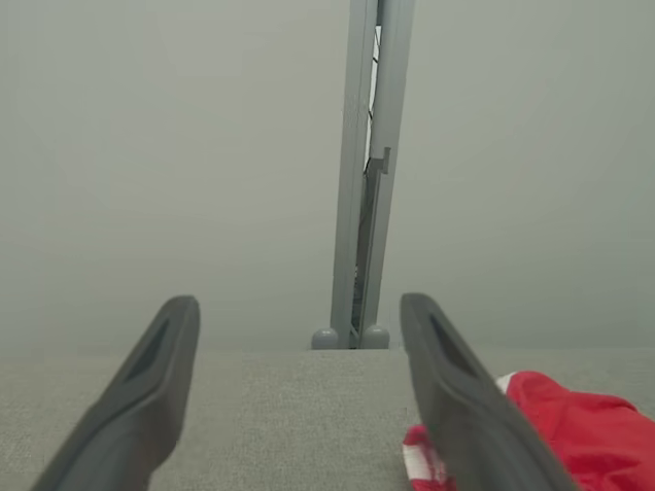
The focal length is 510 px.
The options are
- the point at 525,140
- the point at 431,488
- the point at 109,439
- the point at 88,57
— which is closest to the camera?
the point at 109,439

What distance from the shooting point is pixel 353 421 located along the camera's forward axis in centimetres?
34.3

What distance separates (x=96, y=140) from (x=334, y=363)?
40.1cm

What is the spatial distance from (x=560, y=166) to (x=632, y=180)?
107 millimetres

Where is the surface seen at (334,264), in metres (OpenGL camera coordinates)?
(0.009, -0.026, -0.697)

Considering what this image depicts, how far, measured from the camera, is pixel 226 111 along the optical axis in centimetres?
60.7

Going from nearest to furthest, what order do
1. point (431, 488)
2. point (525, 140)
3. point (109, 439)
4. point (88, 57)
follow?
1. point (109, 439)
2. point (431, 488)
3. point (88, 57)
4. point (525, 140)

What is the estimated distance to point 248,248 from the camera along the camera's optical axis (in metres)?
0.673

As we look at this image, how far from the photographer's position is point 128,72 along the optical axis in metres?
0.575

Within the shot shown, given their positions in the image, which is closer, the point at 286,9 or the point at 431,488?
the point at 431,488

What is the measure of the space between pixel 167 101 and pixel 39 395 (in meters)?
0.366

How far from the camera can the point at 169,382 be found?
80 mm

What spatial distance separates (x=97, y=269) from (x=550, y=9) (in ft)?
2.136

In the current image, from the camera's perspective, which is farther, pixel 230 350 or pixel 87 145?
pixel 230 350

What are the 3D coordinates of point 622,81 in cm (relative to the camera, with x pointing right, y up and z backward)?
(37.2, 20.7, -65.0)

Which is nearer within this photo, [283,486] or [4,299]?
[283,486]

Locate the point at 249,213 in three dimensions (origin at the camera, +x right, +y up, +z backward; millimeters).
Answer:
(-101, 40, -656)

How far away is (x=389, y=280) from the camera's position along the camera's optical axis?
0.725 metres

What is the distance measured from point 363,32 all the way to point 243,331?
423 mm

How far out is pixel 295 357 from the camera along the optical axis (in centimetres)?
43.1

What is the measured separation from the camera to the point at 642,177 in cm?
69.7

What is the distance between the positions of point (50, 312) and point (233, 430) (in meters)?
0.466

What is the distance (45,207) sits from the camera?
2.029ft
